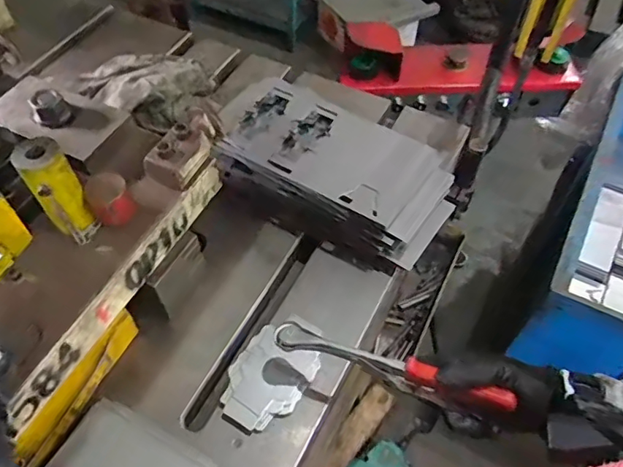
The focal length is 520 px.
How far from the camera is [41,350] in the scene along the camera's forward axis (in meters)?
0.45

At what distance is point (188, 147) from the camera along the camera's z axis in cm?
54.7

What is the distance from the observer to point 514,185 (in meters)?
1.78

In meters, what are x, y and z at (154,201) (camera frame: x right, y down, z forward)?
(-0.163, -0.033, 0.544)

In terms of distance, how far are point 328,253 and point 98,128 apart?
0.994ft

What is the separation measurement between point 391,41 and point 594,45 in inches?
30.37

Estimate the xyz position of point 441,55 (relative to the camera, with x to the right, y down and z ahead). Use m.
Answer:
(0.315, -0.433, 1.271)

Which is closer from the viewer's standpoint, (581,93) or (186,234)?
(186,234)

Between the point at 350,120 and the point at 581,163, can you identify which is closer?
the point at 350,120

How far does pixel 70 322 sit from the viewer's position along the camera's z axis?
1.536 ft

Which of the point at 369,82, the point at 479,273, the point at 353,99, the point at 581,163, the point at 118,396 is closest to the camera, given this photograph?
the point at 118,396

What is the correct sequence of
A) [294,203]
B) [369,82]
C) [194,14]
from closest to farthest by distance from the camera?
[294,203] → [369,82] → [194,14]

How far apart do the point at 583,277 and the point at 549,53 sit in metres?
0.58

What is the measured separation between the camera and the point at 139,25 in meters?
0.96

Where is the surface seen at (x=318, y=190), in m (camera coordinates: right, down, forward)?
(0.009, -0.051, 0.619)

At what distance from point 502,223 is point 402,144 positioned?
55.95 inches

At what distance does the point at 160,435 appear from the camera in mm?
495

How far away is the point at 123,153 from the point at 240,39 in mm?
2168

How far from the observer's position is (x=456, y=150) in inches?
31.24

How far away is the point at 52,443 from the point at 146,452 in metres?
0.10

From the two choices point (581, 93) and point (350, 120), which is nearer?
point (350, 120)

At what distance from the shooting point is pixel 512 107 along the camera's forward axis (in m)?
1.34

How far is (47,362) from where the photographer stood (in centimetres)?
45.3
